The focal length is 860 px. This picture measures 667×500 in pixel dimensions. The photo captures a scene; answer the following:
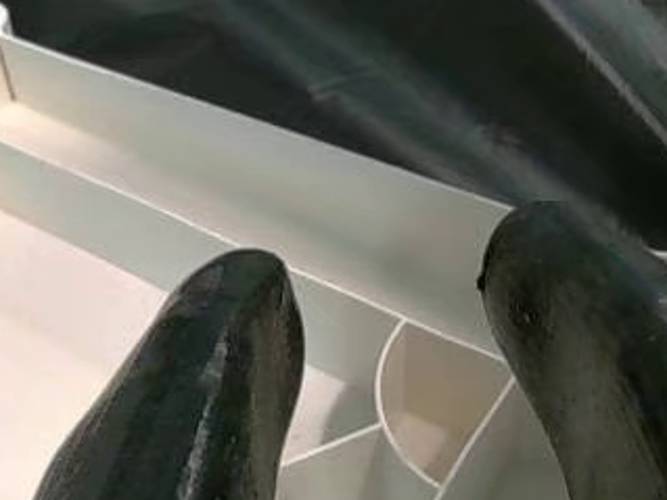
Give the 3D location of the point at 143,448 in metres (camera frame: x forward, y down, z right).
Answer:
(0.064, 0.014, -0.014)

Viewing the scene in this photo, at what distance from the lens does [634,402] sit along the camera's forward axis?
2.70 inches

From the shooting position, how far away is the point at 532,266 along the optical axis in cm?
9.2

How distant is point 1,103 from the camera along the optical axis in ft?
1.093

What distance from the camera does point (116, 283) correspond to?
0.820 ft

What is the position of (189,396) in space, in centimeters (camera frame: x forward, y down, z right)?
(6.9, 1.1, -1.1)

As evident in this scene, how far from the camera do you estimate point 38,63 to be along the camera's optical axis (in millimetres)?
314

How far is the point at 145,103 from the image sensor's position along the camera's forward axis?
0.284 metres

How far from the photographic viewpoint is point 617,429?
0.071 meters

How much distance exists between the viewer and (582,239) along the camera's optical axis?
8.7 centimetres

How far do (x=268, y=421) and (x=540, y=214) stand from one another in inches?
1.50

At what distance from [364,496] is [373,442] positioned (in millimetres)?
14

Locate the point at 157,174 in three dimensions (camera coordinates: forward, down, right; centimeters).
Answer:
(29.3, -2.6, -6.1)

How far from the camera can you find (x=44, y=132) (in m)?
0.320

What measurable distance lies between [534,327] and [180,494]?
45 mm
